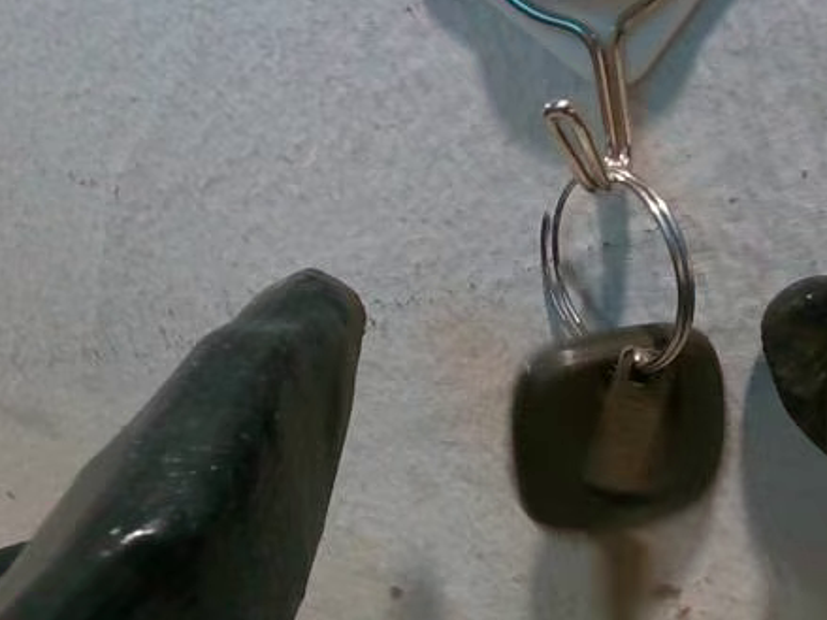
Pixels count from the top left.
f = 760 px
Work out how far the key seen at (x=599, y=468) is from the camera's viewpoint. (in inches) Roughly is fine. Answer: roughly 4in
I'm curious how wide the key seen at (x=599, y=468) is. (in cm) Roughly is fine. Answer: roughly 3cm
